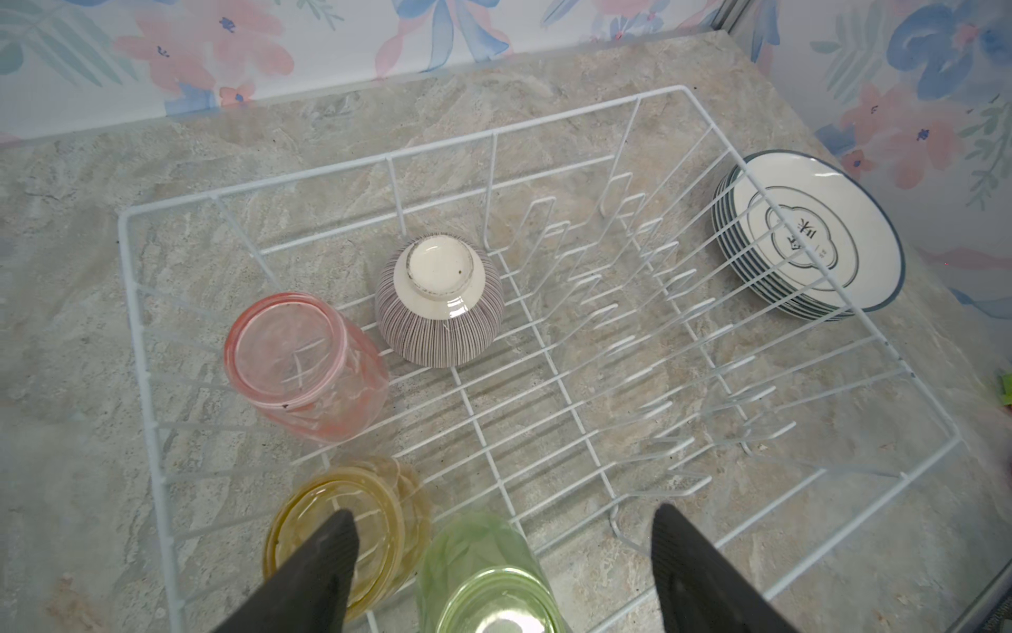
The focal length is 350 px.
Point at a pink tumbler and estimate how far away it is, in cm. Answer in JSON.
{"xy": [303, 363], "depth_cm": 19.7}
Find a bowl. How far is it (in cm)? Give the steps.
Pixel: (440, 306)
Edges: (378, 284), (501, 317)
Apparent size = √((501 - 378)² + (317 - 284)²) = 127 px
True size ≈ 9.9 cm
Depth = focal length · true size / apparent size = 350 · 9.9 / 127 = 27.3 cm
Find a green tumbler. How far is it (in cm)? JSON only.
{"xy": [483, 583], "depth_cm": 16.9}
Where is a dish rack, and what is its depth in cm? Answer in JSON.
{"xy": [648, 390], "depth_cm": 34.2}
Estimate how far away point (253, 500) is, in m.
0.27
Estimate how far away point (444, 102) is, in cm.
43.8
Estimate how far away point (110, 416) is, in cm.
27.2
